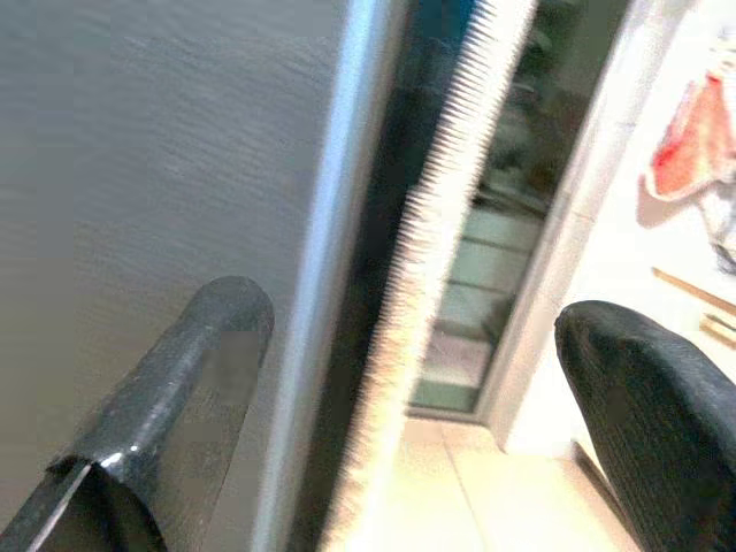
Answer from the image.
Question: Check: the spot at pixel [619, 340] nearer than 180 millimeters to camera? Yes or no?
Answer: yes

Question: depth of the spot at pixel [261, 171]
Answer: approx. 112 millimeters

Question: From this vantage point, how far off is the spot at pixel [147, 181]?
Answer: approx. 110 millimeters

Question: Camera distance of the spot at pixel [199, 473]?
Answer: approx. 67 millimeters

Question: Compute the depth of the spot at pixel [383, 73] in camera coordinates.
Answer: approx. 115 millimeters

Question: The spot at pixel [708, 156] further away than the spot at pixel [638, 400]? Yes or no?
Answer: yes

